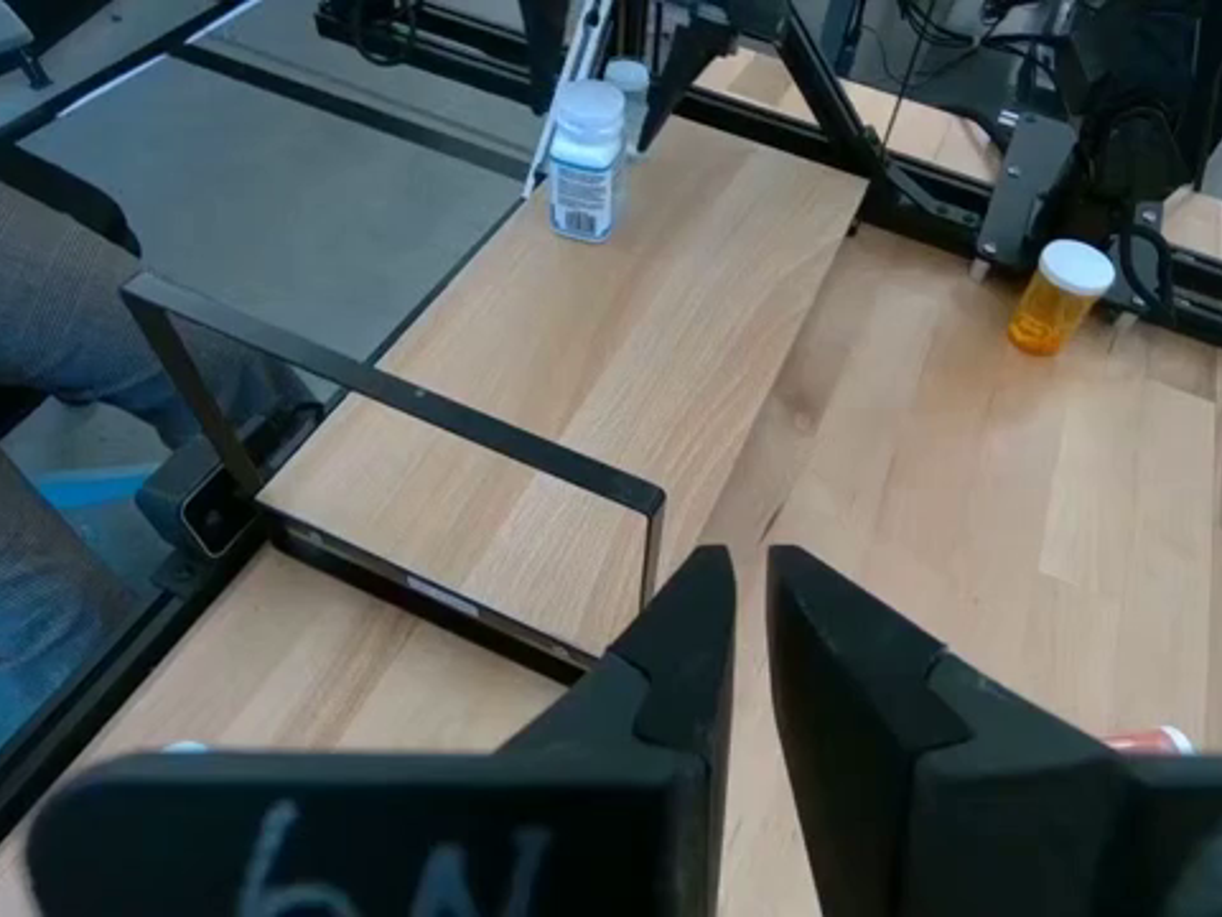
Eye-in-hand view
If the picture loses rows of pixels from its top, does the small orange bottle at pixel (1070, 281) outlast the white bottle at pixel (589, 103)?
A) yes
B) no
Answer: A
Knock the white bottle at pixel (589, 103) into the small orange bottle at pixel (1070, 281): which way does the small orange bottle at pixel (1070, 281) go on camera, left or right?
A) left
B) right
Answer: B
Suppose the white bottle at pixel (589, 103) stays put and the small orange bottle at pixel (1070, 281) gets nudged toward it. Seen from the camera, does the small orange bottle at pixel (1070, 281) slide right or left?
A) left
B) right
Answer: A
